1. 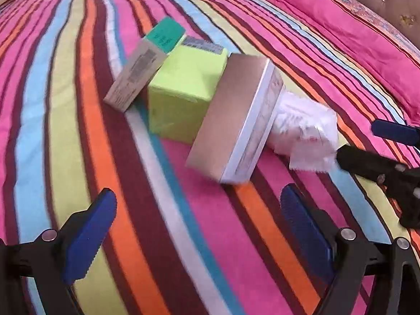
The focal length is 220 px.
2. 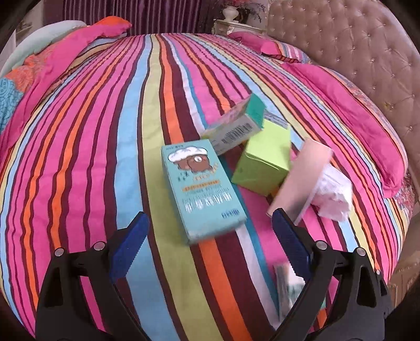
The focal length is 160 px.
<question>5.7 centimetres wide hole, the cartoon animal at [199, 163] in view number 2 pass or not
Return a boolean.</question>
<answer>true</answer>
